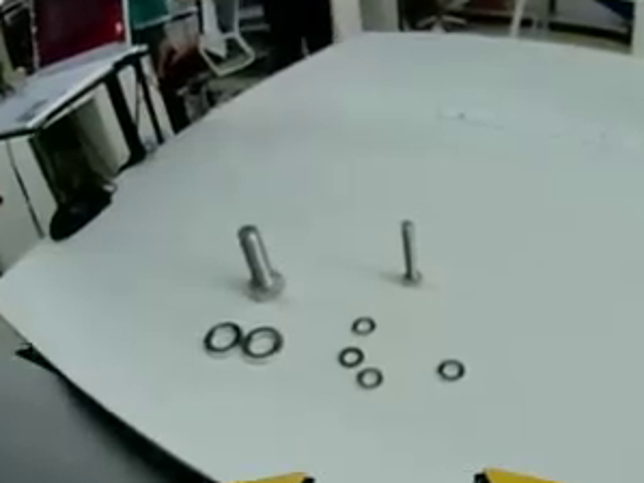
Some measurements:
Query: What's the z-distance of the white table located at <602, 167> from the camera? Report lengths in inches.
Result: About 19.2 inches.
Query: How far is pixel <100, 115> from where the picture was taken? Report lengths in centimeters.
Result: Estimated at 213.1 centimeters.
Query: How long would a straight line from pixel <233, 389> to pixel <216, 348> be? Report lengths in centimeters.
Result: Best guess: 4.9 centimeters.
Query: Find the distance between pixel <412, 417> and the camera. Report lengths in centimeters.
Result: About 28.3 centimeters from the camera.
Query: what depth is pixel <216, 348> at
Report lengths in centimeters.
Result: About 36.9 centimeters from the camera.
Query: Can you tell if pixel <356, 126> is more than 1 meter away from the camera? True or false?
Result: false
